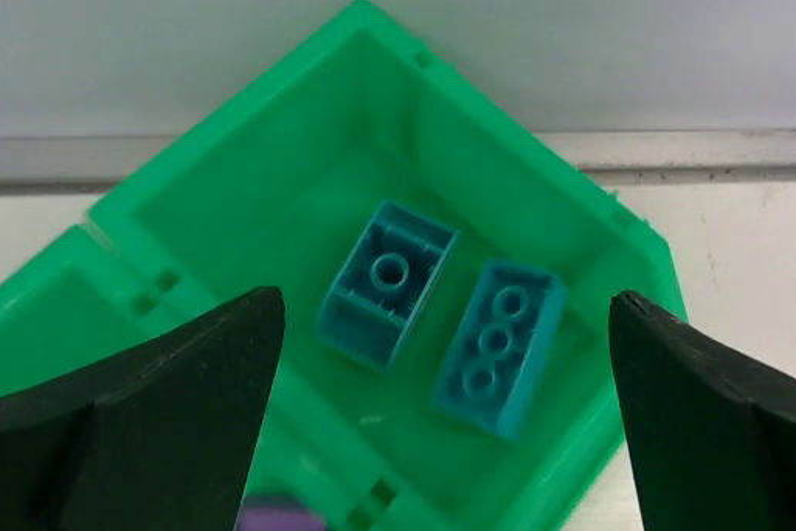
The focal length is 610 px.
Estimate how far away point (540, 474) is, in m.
0.199
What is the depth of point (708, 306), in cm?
27.2
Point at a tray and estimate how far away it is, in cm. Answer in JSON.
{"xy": [269, 185], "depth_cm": 23.3}
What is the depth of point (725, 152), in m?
0.306
